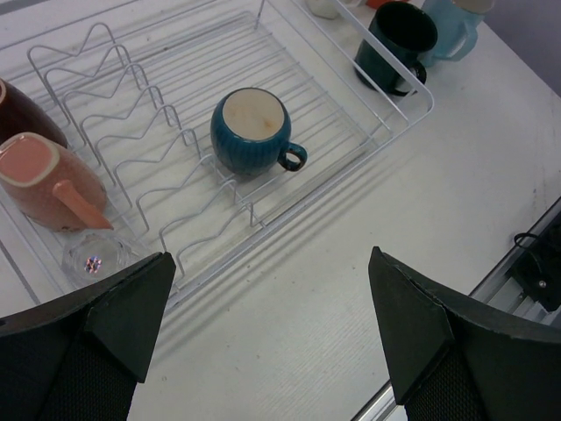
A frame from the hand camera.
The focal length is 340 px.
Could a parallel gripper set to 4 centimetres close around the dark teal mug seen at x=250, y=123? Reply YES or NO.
NO
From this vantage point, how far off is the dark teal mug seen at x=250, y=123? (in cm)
33.7 centimetres
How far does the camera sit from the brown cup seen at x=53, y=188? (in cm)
26.6 centimetres
